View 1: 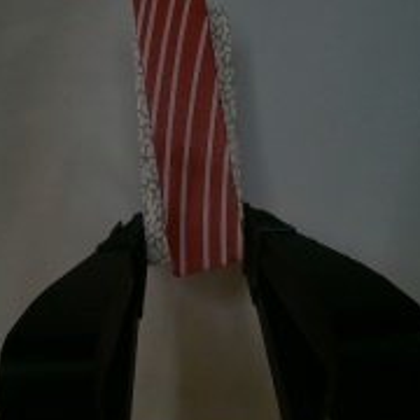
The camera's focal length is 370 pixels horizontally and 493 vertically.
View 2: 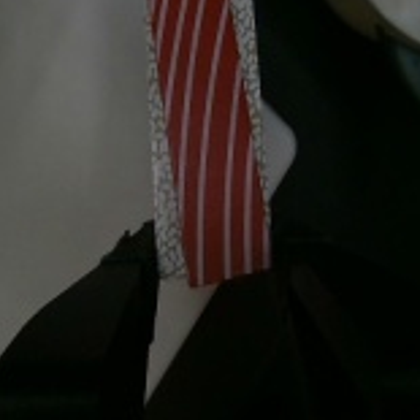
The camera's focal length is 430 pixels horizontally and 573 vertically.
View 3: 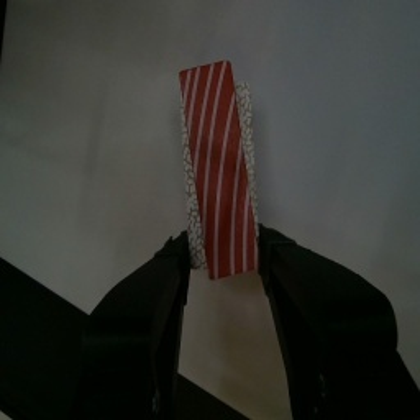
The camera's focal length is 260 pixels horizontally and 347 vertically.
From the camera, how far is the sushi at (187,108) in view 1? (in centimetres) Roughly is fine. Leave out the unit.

12

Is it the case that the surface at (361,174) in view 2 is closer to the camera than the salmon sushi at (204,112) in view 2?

Nope.

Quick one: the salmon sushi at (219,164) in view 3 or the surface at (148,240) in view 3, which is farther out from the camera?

surface at (148,240) in view 3

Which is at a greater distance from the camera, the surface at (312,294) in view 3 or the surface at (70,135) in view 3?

surface at (70,135) in view 3

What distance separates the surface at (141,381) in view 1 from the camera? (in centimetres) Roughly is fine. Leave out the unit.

16

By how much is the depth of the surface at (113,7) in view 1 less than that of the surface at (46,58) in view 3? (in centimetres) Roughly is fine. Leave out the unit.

4

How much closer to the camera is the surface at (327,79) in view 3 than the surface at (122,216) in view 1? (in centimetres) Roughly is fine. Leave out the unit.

2

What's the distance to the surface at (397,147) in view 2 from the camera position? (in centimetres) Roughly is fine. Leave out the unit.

19

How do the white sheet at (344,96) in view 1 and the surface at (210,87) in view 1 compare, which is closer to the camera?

surface at (210,87) in view 1

